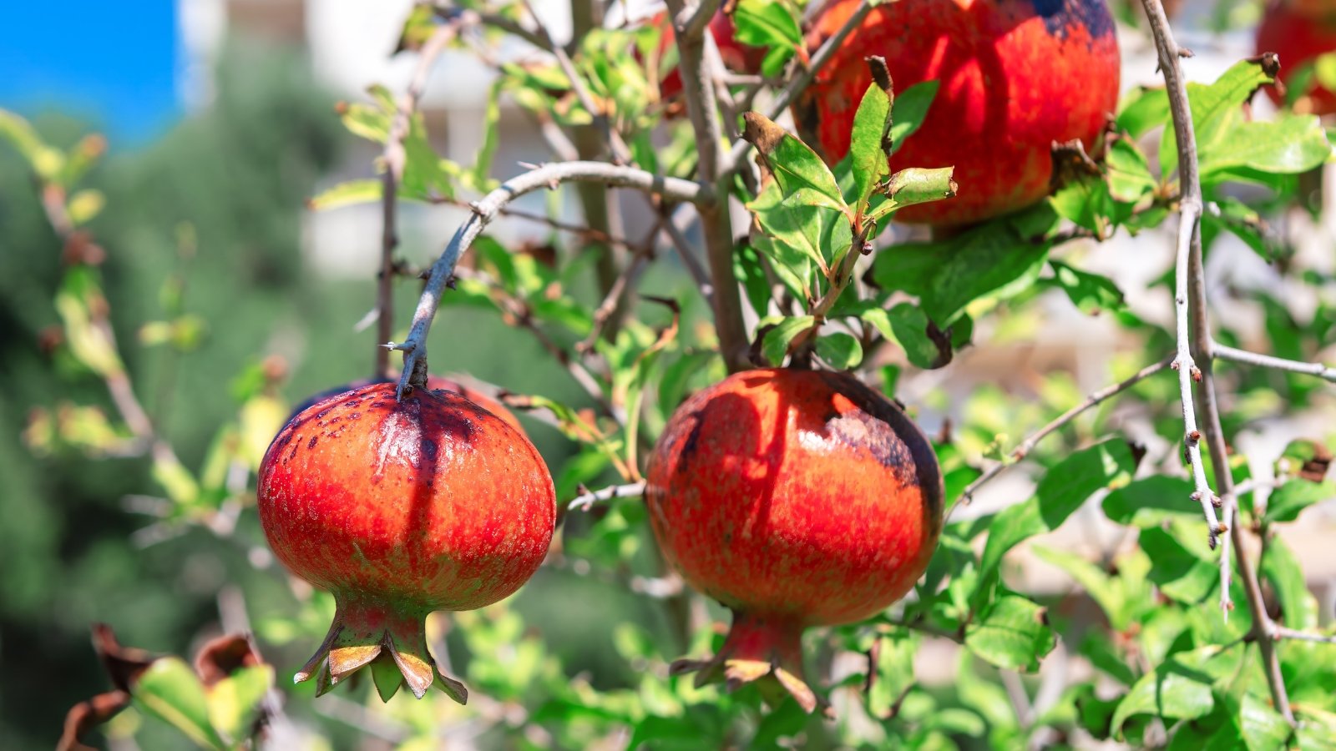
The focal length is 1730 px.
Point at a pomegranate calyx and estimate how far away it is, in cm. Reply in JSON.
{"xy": [378, 651], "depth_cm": 44.6}
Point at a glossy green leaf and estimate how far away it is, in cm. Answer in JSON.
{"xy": [964, 268], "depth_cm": 53.4}
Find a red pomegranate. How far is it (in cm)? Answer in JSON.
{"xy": [792, 513], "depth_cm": 46.5}
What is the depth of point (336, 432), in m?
0.44
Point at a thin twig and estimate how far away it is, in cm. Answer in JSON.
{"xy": [392, 186], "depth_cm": 57.9}
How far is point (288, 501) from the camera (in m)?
0.43
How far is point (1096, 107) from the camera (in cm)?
52.1
